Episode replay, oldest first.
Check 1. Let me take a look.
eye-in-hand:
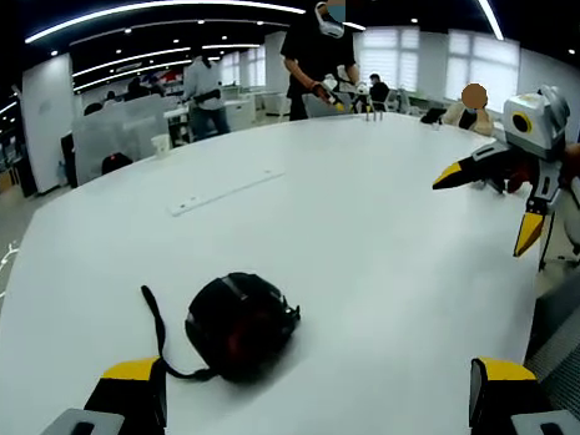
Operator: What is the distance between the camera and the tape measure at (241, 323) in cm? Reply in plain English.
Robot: Roughly 18.2 centimetres.
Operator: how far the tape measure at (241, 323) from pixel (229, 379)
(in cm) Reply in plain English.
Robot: Roughly 8.4 centimetres in a straight line.
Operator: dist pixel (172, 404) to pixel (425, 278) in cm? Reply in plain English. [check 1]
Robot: About 33.4 centimetres.
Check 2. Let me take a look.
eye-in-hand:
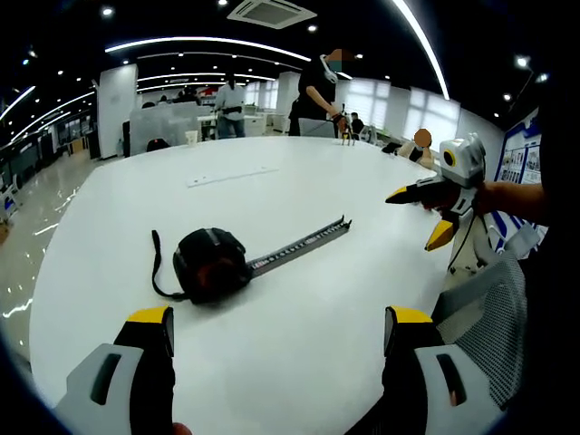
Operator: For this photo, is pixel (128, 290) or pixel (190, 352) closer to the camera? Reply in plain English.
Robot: Pixel (190, 352), I think.
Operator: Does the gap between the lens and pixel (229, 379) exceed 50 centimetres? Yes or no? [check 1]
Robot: no
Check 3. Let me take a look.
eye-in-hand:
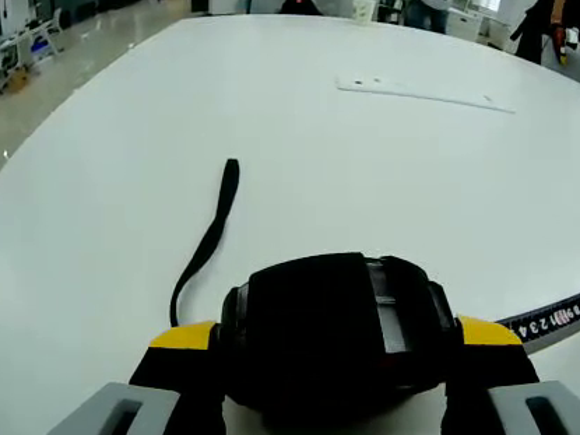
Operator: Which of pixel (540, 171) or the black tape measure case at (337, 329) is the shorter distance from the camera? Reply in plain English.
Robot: The black tape measure case at (337, 329) is nearer the lens.
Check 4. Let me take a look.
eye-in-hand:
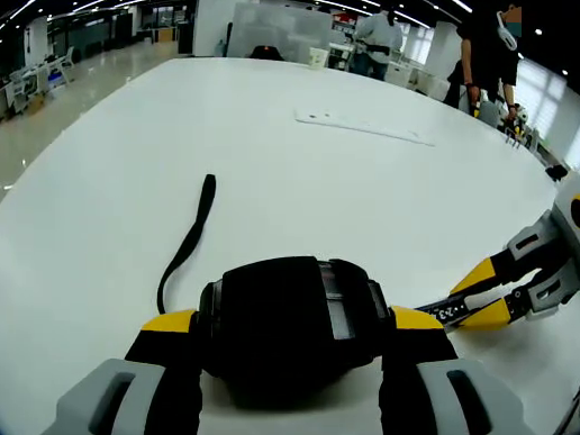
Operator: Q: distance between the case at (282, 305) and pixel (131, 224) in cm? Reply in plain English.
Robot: Approximately 19.3 centimetres.
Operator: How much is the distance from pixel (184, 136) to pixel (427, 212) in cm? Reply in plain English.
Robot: About 35.3 centimetres apart.
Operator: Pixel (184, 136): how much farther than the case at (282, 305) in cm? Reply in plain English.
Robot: 23.6 centimetres farther.
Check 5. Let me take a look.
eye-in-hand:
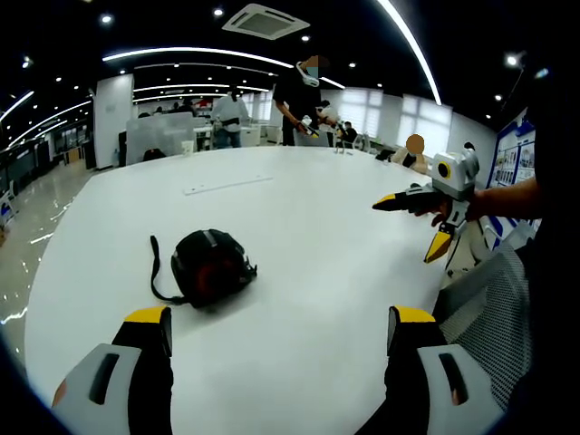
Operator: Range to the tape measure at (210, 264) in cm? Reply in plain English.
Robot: 18.2 centimetres from the camera.
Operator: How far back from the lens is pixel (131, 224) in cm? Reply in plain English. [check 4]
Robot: Approximately 19.5 centimetres.
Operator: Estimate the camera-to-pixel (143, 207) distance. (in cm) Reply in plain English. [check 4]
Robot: 21.1 centimetres.
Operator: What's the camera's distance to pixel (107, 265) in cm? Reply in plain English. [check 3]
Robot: Roughly 19.2 centimetres from the viewpoint.
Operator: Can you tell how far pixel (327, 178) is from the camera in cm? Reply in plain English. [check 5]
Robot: Somewhere near 76.6 centimetres.
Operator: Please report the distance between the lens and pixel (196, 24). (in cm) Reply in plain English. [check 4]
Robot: Its depth is about 310.1 centimetres.
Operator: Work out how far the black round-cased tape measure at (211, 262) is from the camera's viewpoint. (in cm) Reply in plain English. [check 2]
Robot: Approximately 18.2 centimetres.
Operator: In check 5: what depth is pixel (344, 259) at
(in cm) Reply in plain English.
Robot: Around 32.4 centimetres.
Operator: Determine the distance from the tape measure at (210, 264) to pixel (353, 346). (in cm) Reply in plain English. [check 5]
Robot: I'd say 18.9 centimetres.
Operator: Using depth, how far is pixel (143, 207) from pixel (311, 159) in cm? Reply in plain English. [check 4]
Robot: roughly 21.3 centimetres
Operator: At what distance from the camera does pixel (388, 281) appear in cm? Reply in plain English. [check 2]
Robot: Depth: 27.8 centimetres.
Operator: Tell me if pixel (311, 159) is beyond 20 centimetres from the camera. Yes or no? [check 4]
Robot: yes
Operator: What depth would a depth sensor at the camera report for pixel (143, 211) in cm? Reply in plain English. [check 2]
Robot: Estimated at 36.8 centimetres.
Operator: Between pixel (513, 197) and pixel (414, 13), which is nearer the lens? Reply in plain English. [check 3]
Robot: Pixel (513, 197) is nearer the lens.
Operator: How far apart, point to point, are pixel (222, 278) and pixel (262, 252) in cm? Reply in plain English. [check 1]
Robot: Just about 18.0 centimetres.
